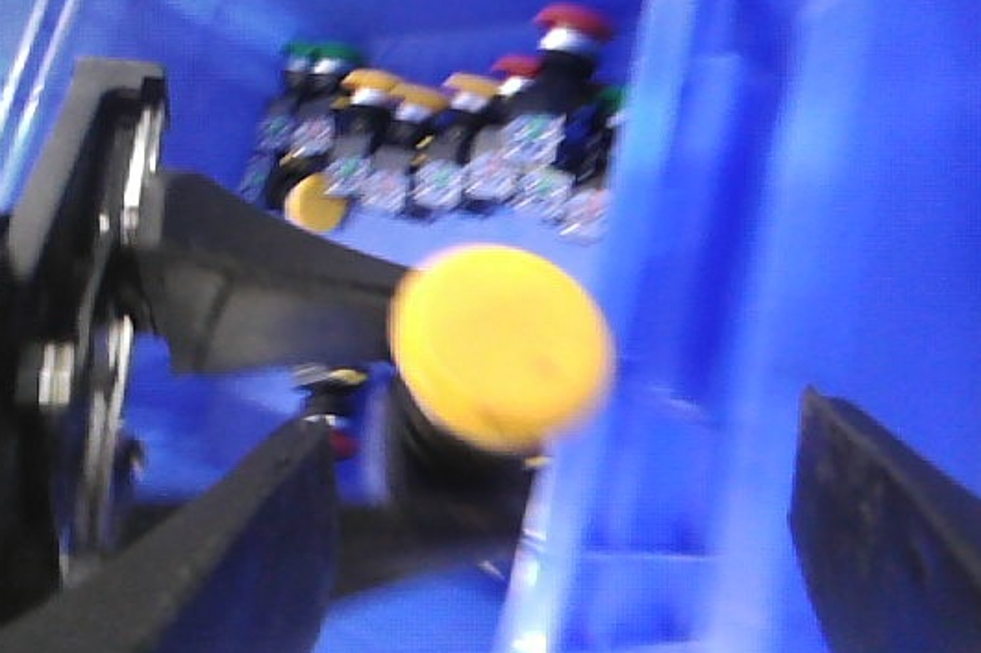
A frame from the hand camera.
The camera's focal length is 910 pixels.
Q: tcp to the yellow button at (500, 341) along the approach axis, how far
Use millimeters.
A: 44 millimeters
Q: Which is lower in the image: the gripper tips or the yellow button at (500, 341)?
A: the gripper tips
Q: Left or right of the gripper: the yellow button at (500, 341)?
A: left
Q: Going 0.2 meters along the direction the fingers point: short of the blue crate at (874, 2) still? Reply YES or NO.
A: NO
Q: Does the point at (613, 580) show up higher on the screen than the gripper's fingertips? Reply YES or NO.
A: NO
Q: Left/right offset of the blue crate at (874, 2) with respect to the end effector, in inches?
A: right 3.1 inches
